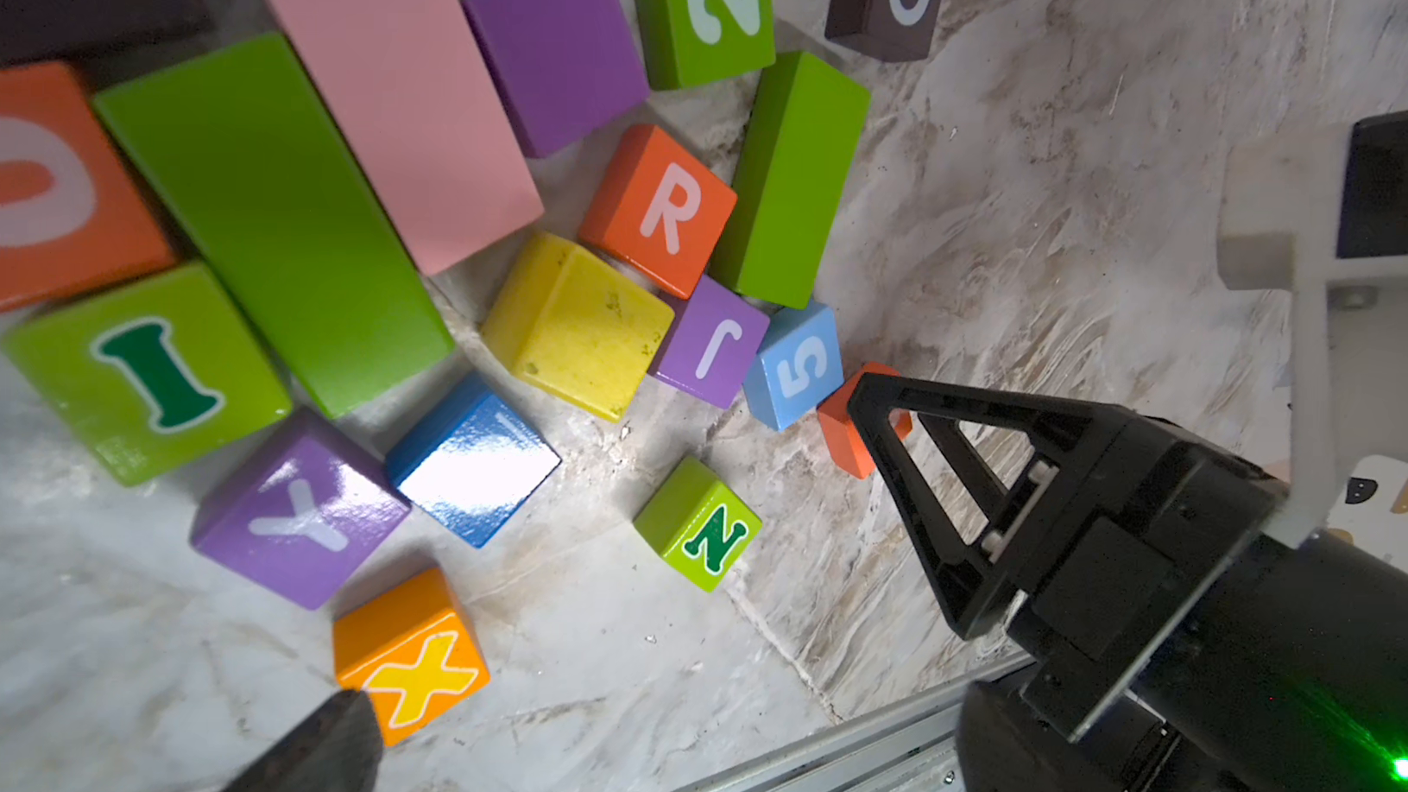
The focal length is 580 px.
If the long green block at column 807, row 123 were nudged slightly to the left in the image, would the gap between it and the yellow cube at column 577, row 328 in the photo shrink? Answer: yes
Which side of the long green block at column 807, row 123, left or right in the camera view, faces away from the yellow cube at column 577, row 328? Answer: right
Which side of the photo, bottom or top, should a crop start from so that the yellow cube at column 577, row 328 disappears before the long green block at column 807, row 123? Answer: bottom
